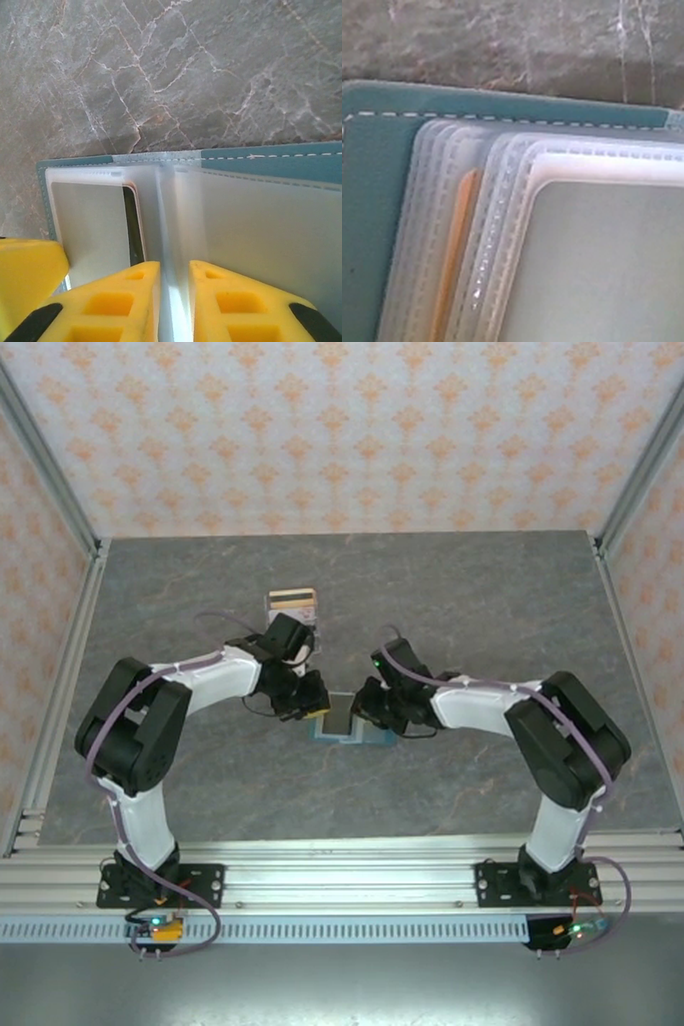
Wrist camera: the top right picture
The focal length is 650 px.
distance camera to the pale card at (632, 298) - 0.10 m
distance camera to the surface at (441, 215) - 0.08 m
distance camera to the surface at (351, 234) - 0.08 m
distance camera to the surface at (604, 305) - 0.10 m
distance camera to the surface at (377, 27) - 0.08 m
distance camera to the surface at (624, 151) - 0.09 m
